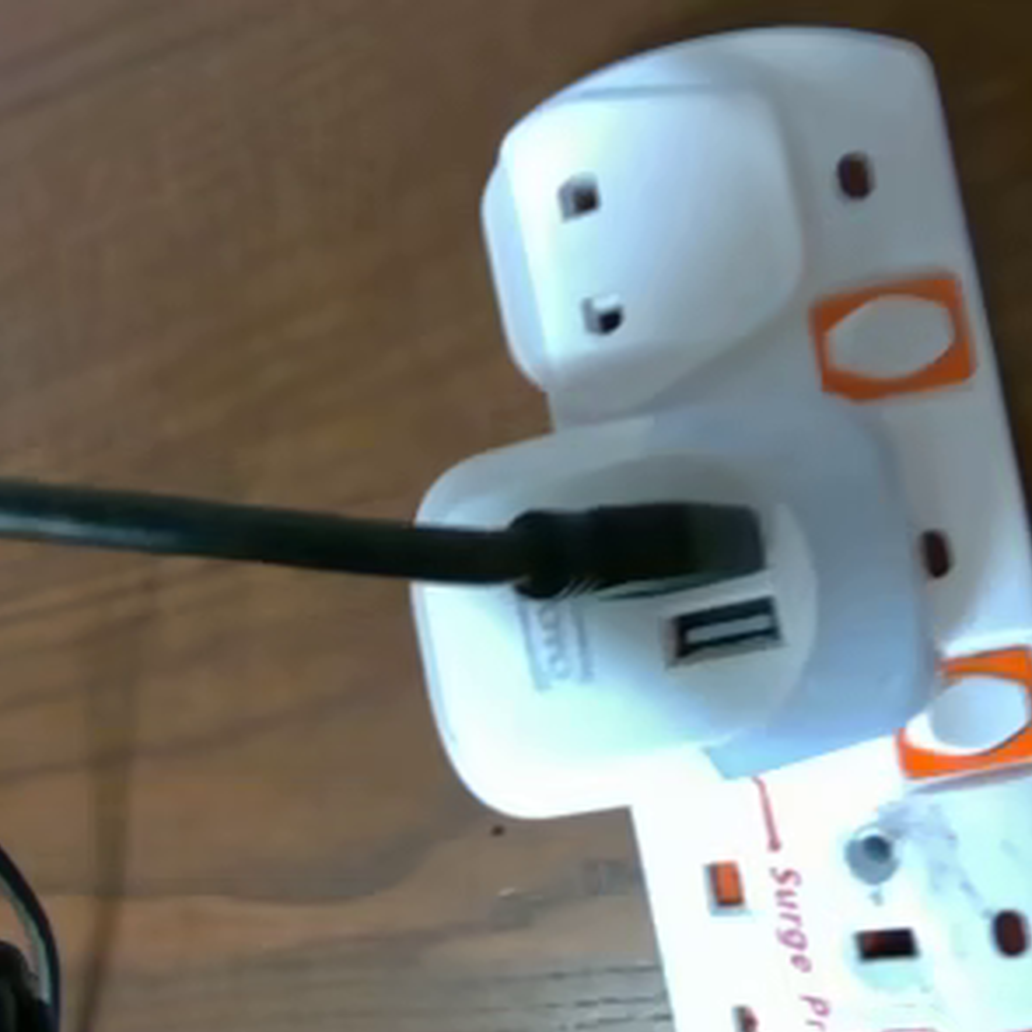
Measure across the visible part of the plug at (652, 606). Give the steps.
Physical size ≈ 6.4 cm
Edges: (425, 647), (914, 560)
Size in pixels = √((914 - 425)² + (647 - 560)²) = 497 px
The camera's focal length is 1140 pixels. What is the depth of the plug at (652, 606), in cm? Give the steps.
Depth = focal length · physical size / size in pixels = 1140 · 6.4 / 497 = 14.7 cm
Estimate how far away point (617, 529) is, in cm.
10.8
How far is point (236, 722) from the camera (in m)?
0.236
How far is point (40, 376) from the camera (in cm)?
25.0
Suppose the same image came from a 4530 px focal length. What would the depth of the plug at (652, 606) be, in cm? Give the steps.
Depth = focal length · physical size / size in pixels = 4530 · 6.4 / 497 = 58.3 cm
